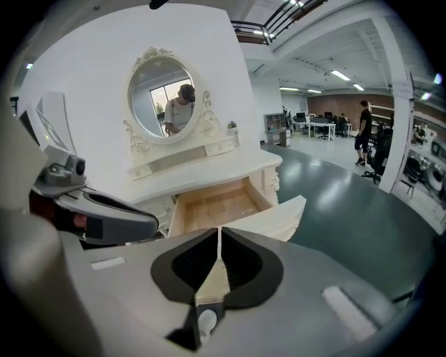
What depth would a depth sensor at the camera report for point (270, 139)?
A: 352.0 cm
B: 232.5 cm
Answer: A
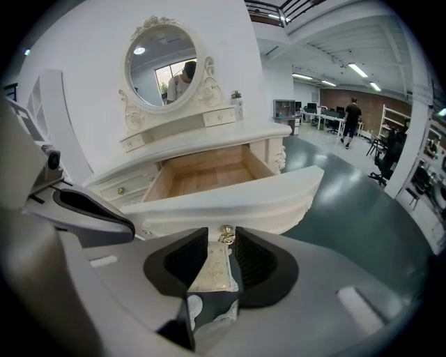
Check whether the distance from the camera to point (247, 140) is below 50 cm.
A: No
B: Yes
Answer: B
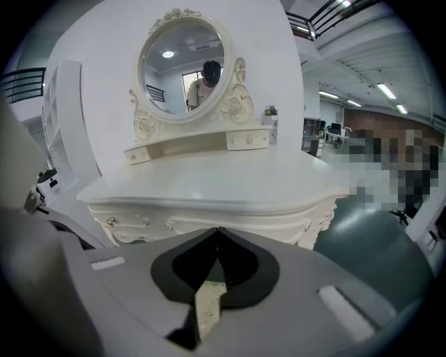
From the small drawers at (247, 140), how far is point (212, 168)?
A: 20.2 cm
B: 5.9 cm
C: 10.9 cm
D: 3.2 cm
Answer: A
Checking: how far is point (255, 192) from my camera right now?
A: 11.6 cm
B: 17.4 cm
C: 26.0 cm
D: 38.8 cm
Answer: B
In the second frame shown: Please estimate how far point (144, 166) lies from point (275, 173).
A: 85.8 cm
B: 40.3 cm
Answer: B
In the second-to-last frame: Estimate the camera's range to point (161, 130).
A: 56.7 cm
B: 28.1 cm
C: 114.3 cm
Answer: A
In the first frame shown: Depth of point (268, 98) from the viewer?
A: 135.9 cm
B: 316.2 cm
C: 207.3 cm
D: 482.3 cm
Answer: B
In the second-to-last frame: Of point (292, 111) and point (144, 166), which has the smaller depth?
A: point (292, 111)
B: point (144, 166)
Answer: B
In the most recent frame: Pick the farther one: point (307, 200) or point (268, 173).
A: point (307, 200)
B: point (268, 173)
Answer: B
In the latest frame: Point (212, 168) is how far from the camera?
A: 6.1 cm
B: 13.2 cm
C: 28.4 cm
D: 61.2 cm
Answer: C
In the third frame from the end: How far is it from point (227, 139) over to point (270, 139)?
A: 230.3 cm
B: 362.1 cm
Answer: B
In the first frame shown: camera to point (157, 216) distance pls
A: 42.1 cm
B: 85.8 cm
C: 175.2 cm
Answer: A
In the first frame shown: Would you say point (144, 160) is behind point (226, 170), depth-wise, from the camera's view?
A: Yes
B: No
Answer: A
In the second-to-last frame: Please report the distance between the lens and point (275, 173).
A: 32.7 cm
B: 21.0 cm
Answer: B
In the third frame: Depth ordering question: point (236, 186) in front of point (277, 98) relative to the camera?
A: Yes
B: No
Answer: A
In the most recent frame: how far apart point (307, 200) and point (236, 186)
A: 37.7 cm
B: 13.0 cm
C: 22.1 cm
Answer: B
